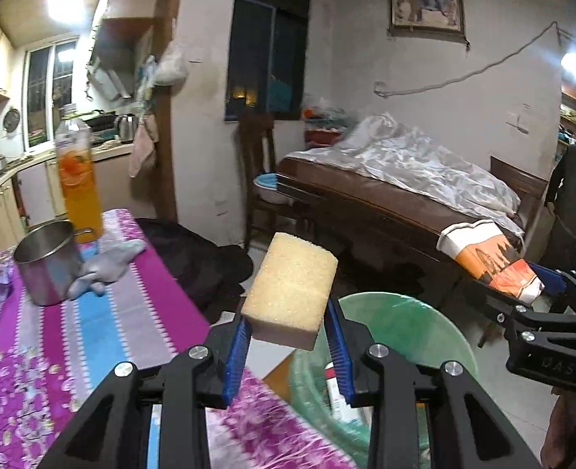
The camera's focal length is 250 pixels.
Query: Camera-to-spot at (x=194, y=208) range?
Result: 1.52 m
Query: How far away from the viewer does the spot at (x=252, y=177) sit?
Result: 1.58 m
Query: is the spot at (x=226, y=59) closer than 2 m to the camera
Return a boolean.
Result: True
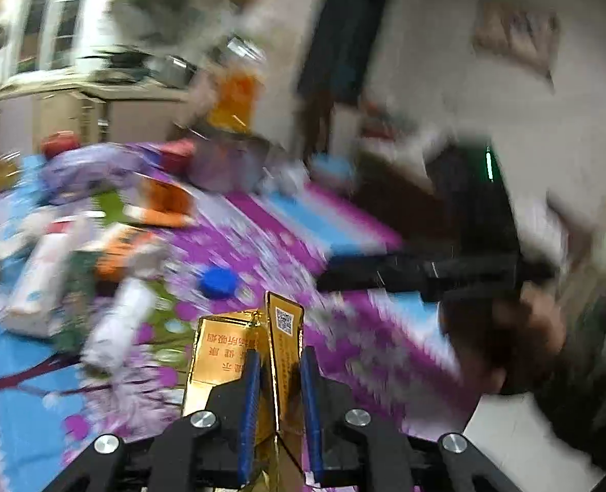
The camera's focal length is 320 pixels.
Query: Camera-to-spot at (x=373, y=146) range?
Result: 1.43 m
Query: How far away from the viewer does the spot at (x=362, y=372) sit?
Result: 0.25 m
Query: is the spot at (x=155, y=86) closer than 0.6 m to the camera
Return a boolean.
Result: False
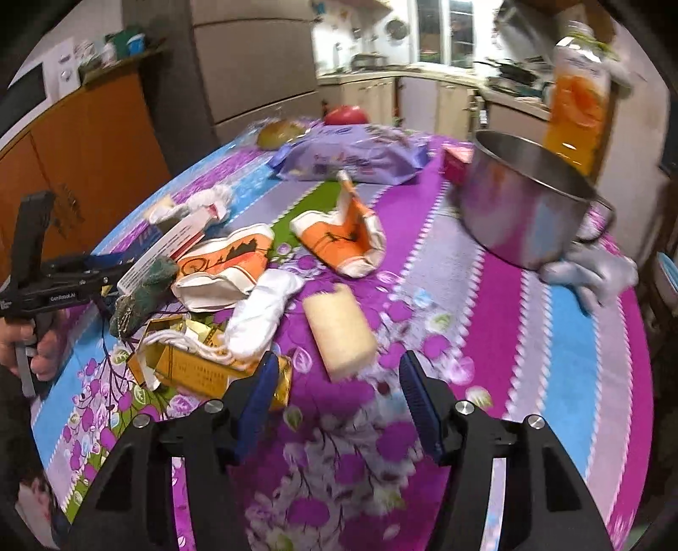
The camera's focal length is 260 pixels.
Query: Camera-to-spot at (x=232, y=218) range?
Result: 0.28 m
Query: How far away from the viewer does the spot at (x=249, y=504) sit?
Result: 0.11 m
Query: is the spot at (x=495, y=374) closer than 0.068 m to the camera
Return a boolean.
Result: False
